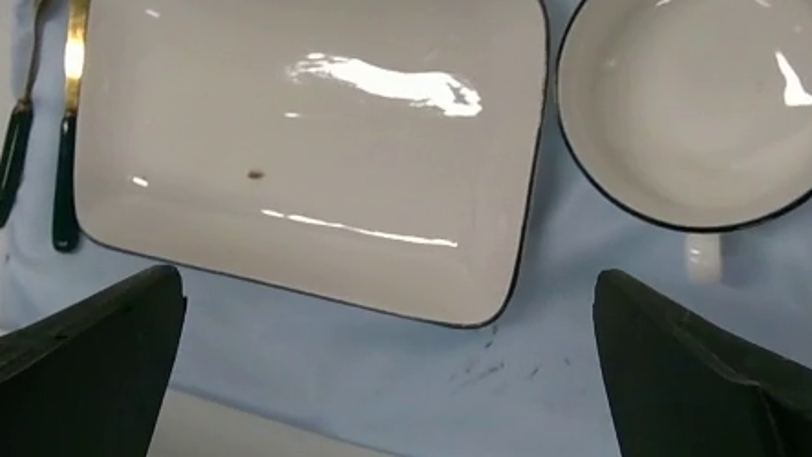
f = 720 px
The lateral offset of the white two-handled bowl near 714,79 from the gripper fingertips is 12.3 cm to the right.
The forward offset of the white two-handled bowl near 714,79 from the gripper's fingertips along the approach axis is 13.4 cm.
